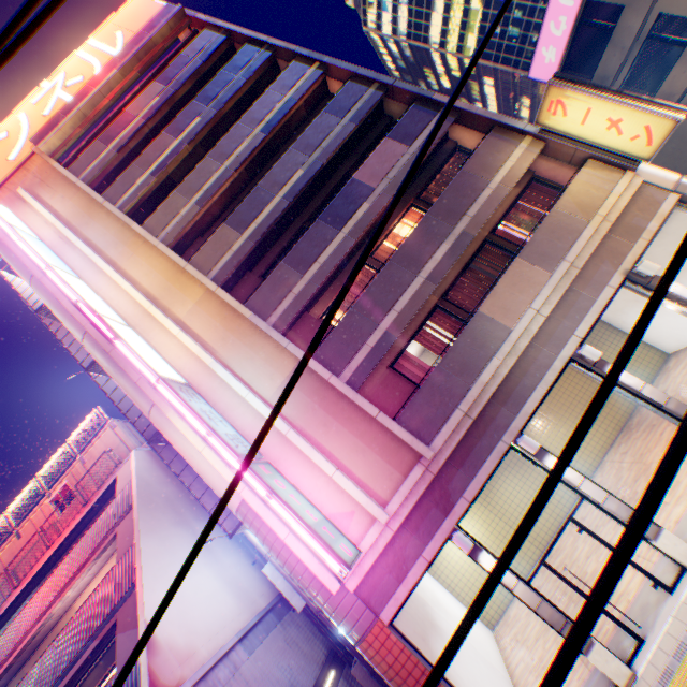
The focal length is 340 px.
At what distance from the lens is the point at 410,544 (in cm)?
862

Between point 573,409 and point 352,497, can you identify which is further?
point 573,409

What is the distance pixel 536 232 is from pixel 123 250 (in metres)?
15.1

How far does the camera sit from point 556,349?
366 inches

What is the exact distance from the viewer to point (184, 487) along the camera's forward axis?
16875 millimetres

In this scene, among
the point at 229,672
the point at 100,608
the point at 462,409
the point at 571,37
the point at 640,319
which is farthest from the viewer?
the point at 571,37

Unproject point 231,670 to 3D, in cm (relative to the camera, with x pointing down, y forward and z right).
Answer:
(962, 1011, -330)

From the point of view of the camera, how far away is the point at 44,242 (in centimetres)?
1510

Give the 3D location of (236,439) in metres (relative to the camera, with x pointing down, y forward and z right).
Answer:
(2.63, 9.39, -2.92)

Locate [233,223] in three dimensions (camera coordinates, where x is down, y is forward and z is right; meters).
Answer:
(-4.48, 12.86, -4.12)

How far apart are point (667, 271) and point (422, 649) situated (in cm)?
1052

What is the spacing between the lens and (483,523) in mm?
14773

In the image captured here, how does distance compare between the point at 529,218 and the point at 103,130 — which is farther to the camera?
the point at 103,130

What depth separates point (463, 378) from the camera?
938cm

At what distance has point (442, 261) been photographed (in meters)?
10.6

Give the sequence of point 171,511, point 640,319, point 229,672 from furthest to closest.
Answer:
1. point 171,511
2. point 229,672
3. point 640,319

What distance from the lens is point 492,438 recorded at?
353 inches

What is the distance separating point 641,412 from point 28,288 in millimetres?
27735

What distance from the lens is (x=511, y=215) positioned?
12.4 meters

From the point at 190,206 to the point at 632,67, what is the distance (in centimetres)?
2211

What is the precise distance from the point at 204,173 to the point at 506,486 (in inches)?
725

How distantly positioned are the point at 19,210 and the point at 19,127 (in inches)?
232

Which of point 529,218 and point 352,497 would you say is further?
point 529,218
